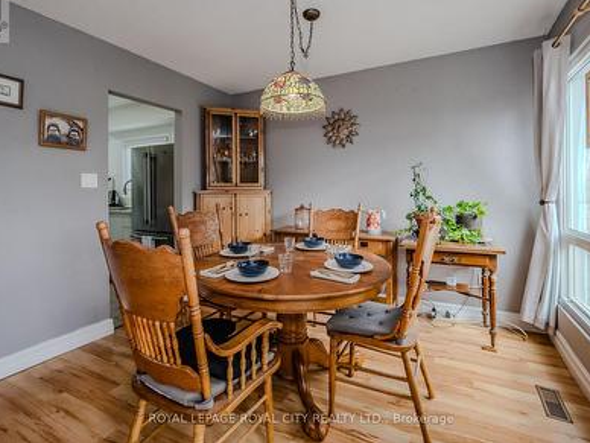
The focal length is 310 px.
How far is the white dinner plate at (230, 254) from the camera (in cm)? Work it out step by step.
Opposite edges: (218, 253), (261, 249)
Physical size ≈ 29.0 cm
Apparent size = √((261 − 218)² + (253 − 249)²) = 43 px
Depth = focal length × physical size / apparent size = 310 × 29.0 / 43 = 209.1 cm
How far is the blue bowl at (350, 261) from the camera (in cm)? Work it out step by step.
Opposite edges: (334, 259), (363, 259)
Physical size ≈ 15.6 cm
Apparent size = 363 − 334 = 29 px
Depth = focal length × physical size / apparent size = 310 × 15.6 / 29 = 166.8 cm
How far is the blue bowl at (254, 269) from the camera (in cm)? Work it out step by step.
Opposite edges: (236, 267), (268, 265)
Physical size ≈ 15.5 cm
Apparent size = √((268 − 236)² + (267 − 265)²) = 32 px
Depth = focal length × physical size / apparent size = 310 × 15.5 / 32 = 150.2 cm
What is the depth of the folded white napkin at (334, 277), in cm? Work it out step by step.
Opposite edges: (309, 272), (359, 280)
Physical size ≈ 25.0 cm
Apparent size = √((359 − 309)² + (280 − 272)²) = 51 px
Depth = focal length × physical size / apparent size = 310 × 25.0 / 51 = 152.0 cm
